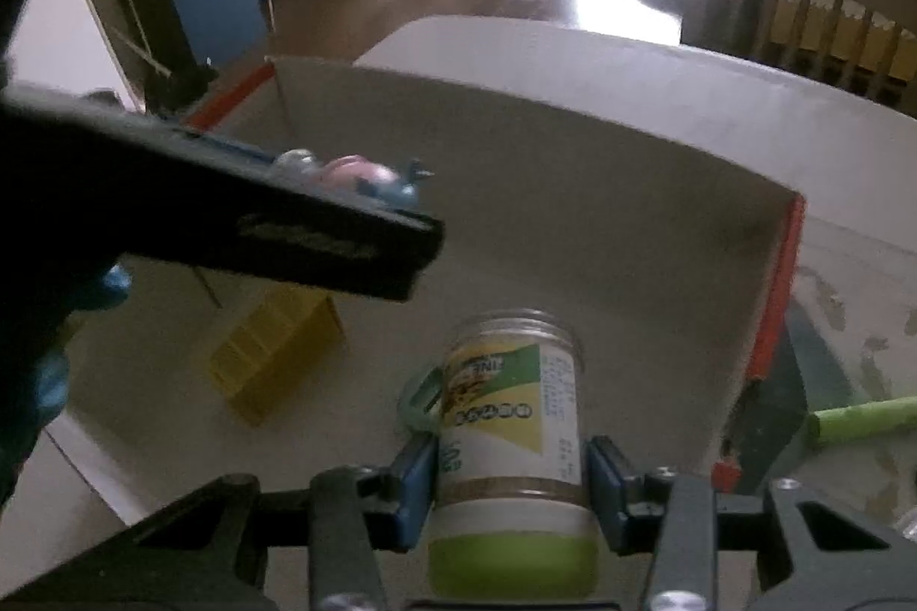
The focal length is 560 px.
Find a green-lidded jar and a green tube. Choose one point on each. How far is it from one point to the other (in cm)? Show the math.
Green-lidded jar: at (512, 533), depth ~ 10.8 cm
Green tube: at (858, 421), depth ~ 23.6 cm
Difference in the image plane ~ 17.0 cm
Depth difference = 23.6 - 10.8 = 12.8 cm
Distance = sqrt(difference in the image plane**2 + depth difference**2) = sqrt(17.0**2 + 12.8**2) = 21.3 cm
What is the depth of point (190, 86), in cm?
171.3
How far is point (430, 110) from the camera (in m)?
0.251
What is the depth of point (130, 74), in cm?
162.7
